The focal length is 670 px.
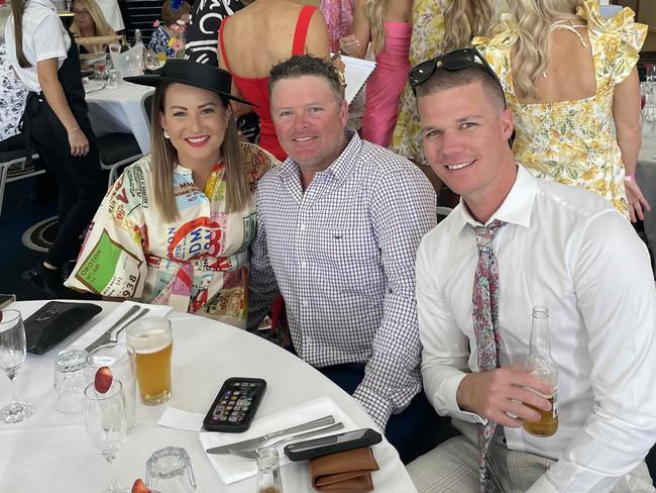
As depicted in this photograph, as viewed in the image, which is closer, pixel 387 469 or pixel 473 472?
pixel 387 469

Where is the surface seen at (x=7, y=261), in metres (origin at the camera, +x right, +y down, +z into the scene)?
(-2.06, 0.09, 4.30)

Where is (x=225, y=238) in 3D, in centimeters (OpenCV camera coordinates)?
(-32, -2, 211)

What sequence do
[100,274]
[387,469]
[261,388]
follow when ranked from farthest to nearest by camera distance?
1. [100,274]
2. [261,388]
3. [387,469]

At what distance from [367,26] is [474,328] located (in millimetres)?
2014

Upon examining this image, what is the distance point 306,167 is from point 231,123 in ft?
1.15

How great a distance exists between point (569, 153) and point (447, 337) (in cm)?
95

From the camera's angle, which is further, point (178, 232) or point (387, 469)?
point (178, 232)

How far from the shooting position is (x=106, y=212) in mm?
2037

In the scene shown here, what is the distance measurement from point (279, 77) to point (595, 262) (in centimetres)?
107

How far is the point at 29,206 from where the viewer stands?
5.31m

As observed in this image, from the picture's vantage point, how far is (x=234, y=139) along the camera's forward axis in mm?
2166

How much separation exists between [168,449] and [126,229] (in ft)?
3.59

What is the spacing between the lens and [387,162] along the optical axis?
1.88 m

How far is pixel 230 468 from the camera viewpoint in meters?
1.14

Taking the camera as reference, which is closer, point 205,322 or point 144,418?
point 144,418

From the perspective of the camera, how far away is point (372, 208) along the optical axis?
6.03 feet

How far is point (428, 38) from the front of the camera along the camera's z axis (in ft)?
9.49

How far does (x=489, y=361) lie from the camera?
144 centimetres

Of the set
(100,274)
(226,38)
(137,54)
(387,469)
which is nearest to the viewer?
(387,469)

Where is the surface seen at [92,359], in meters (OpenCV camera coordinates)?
(-0.50, 0.24, 1.42)

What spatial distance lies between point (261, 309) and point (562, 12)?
54.0 inches

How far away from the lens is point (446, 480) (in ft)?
5.07
